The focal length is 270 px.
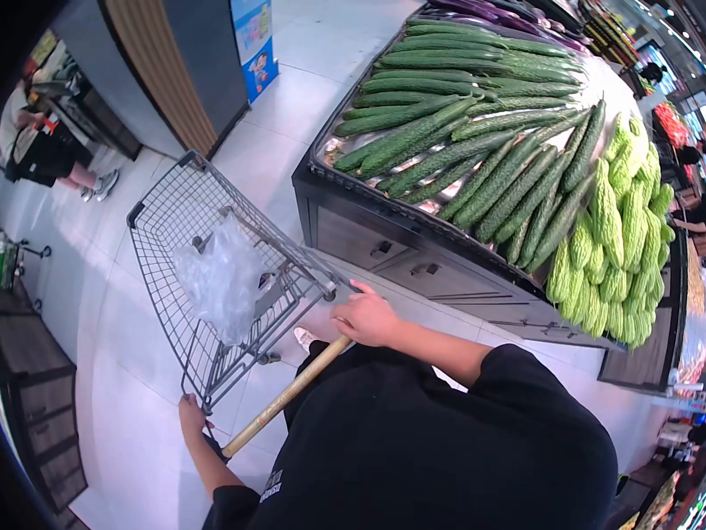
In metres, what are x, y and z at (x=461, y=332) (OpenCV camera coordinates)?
(0.772, 0.490, 1.791)

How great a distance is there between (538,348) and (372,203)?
196.3cm

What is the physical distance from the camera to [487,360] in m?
0.351

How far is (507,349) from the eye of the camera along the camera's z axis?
0.343 meters

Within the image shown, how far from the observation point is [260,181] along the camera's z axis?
1.650m

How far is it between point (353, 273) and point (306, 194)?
765 millimetres

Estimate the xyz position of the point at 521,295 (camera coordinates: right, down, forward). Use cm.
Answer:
(54.5, 10.1, 75.8)

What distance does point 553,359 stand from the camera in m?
1.780

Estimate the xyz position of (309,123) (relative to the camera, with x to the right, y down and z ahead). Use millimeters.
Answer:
(-337, -1021, 1764)

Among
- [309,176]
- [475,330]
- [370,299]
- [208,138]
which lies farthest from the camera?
[475,330]

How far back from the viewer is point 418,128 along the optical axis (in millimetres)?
509

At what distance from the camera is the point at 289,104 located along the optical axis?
1.684 metres

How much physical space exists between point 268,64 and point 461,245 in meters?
1.732

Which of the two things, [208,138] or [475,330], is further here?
[475,330]

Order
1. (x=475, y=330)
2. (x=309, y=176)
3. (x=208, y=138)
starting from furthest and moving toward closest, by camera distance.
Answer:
1. (x=475, y=330)
2. (x=208, y=138)
3. (x=309, y=176)

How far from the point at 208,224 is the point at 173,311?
40.9cm

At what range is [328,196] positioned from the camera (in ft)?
2.344

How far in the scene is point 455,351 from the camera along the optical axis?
0.383 m

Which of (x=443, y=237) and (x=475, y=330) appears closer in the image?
(x=443, y=237)

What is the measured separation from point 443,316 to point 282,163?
148.6 cm

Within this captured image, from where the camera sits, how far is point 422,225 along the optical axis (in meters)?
0.664

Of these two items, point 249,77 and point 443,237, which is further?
point 249,77

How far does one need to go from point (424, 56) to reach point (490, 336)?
1.733m
